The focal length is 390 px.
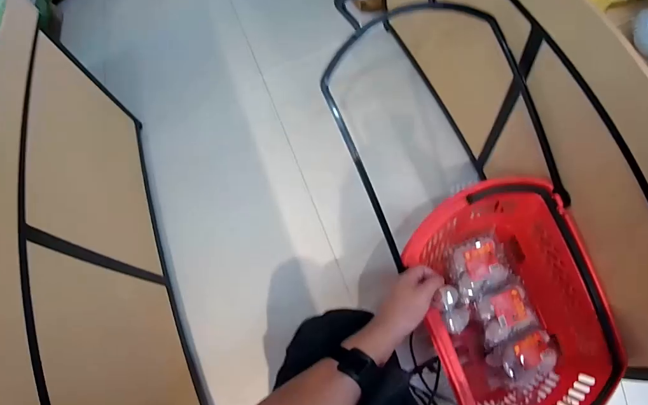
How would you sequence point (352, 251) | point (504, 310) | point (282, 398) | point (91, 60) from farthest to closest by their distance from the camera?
point (91, 60)
point (352, 251)
point (504, 310)
point (282, 398)

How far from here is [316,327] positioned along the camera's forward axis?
61.2 cm

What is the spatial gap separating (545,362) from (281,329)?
624 mm

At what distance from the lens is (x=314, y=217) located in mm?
1012

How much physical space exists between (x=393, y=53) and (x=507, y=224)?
659mm

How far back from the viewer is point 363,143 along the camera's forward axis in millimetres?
1133

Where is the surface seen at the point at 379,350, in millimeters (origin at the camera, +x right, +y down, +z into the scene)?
(74, 190, 476)

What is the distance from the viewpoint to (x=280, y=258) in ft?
3.245

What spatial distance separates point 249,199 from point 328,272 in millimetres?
289

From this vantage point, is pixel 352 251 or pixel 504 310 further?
pixel 352 251

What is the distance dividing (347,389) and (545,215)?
45.9cm

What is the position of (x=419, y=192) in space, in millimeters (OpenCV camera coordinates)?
(255, -26, 1019)

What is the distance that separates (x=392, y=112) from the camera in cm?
113.5

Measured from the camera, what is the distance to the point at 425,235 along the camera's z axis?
2.106ft

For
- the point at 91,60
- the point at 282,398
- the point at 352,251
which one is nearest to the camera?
the point at 282,398

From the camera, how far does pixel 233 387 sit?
0.903m

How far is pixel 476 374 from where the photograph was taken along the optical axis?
79.7 centimetres

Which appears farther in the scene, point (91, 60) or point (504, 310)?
point (91, 60)

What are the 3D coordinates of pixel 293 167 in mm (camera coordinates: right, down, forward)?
(-81, -96, 1053)

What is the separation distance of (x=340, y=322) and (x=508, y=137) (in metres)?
0.490

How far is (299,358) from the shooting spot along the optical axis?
59.5 centimetres

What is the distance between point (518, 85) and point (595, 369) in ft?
1.751

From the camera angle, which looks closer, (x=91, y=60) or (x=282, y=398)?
(x=282, y=398)
